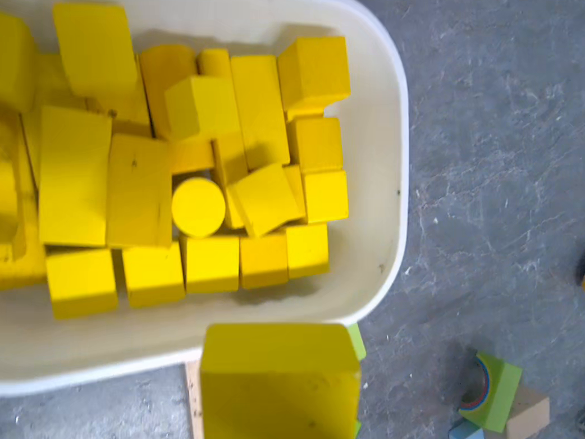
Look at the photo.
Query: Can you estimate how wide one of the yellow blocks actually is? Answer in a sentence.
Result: The width across one of the yellow blocks works out to 0.030 m.
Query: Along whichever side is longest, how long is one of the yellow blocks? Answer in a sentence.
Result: The true length of one of the yellow blocks, not its pixel size, is 0.054 m.
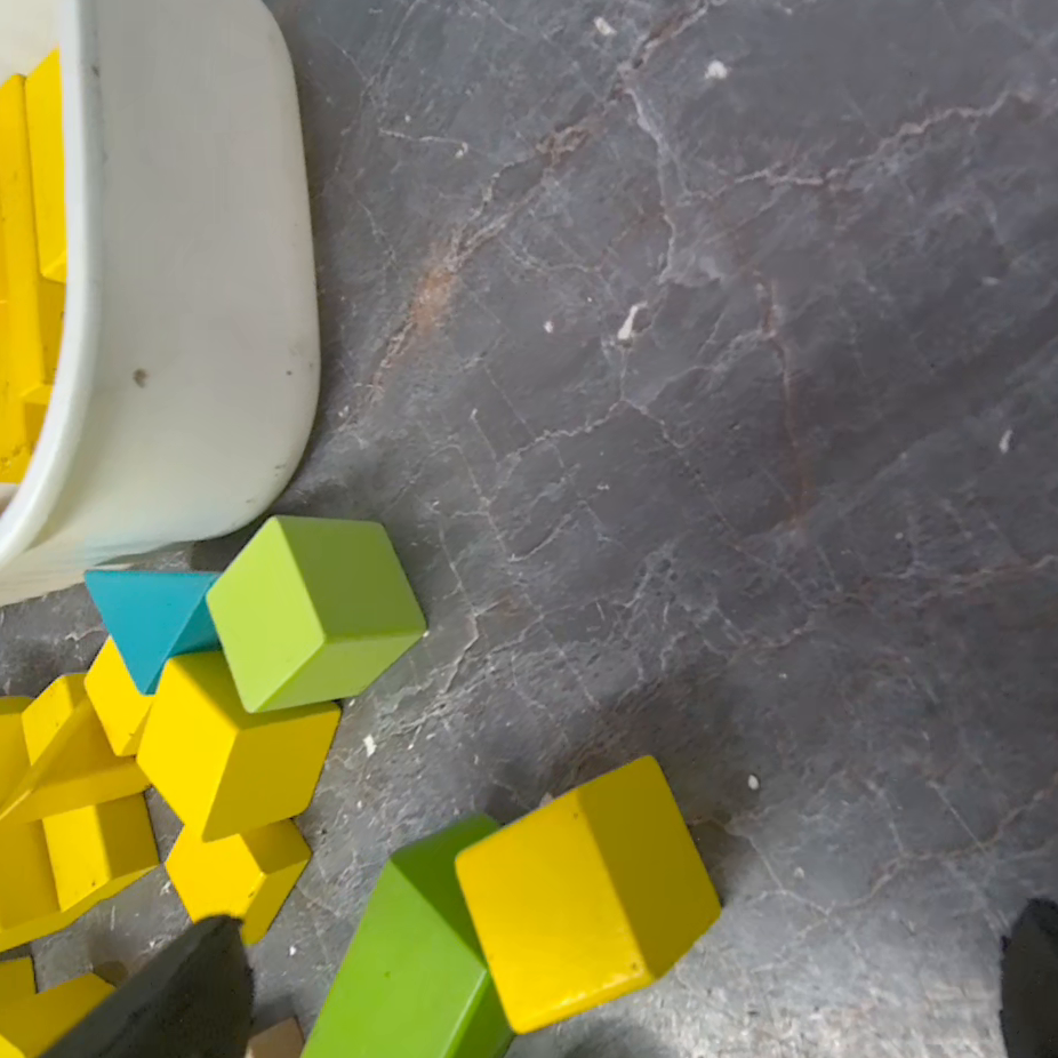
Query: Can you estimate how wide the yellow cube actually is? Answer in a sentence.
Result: The width across the yellow cube works out to 0.040 m.
